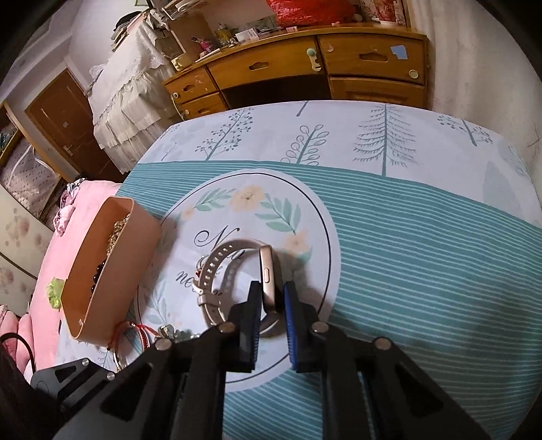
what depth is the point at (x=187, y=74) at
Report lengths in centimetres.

In camera coordinates, the point at (x=187, y=74) has a depth of 70.2 centimetres.

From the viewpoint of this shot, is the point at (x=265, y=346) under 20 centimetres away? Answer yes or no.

Yes

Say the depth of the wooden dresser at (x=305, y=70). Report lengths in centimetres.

From the lens, the wooden dresser at (x=305, y=70) is about 54.9 centimetres away.

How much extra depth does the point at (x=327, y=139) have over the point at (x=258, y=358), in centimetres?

The point at (x=327, y=139) sits deeper in the scene than the point at (x=258, y=358), by 7.8 centimetres.

